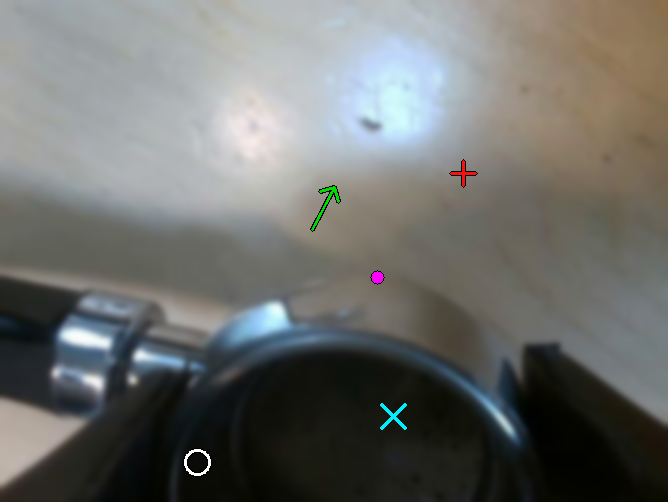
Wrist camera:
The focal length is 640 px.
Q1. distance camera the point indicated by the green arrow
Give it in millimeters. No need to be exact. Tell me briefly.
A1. Roughly 144 mm.

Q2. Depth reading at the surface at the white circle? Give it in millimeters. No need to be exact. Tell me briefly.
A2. Looks like 106 mm.

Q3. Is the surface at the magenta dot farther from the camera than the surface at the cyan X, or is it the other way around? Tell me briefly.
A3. Farther: the surface at the magenta dot

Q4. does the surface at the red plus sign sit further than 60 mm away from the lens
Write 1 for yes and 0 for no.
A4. 1

